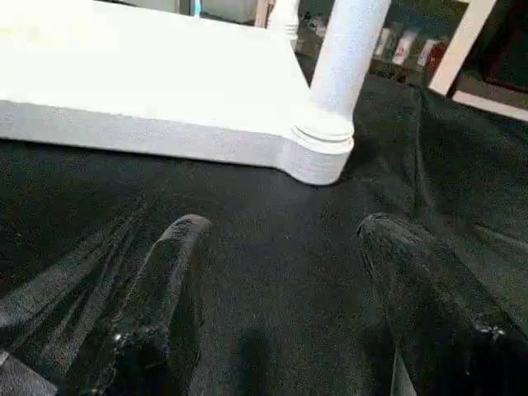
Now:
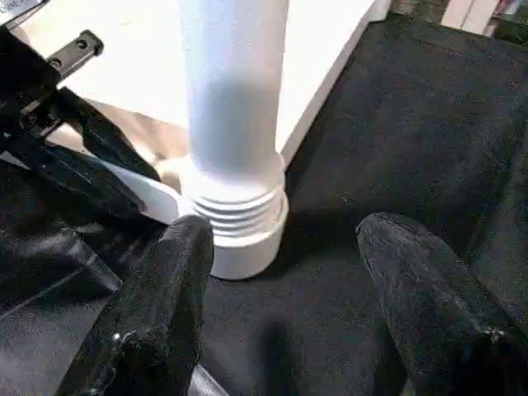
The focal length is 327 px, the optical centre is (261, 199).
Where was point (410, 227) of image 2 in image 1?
on the gripper
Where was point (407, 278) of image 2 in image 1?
on the gripper
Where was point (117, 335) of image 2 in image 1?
on the gripper
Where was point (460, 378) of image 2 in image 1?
on the gripper
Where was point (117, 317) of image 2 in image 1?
on the gripper
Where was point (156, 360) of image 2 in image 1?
on the gripper
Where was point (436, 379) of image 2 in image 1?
on the gripper
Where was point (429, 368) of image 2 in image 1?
on the gripper
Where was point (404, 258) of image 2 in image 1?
on the gripper
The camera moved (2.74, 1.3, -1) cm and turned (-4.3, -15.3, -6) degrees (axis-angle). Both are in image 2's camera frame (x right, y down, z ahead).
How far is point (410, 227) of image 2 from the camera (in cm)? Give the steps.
Same point in image 1: it moves with the camera, so can't triangulate
Estimated depth ≈ 8.6 cm
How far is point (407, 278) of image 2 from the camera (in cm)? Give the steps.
Same point in image 1: it moves with the camera, so can't triangulate
Estimated depth ≈ 7.6 cm
